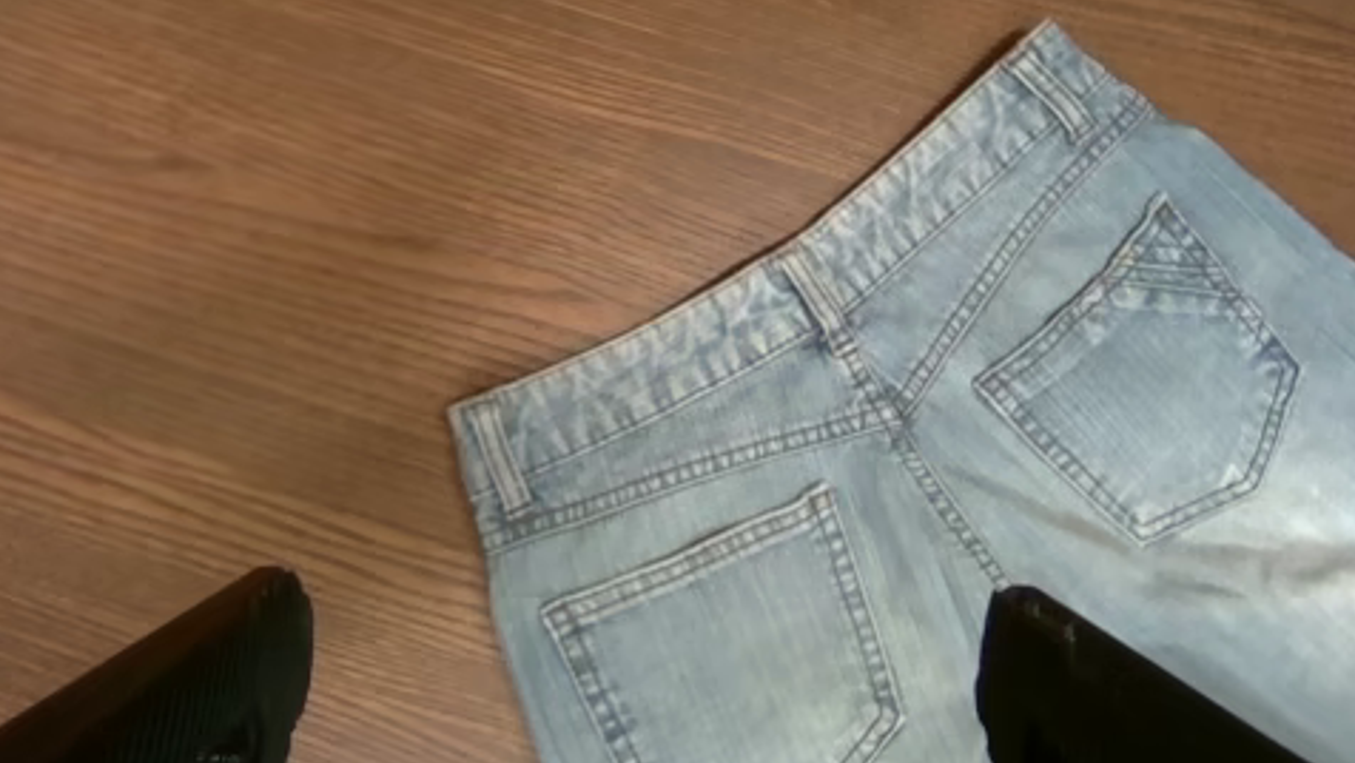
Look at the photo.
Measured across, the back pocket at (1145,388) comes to 12.1 centimeters.
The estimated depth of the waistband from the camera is 40.7 centimeters.
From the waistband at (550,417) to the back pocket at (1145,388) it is 27.9 centimeters.
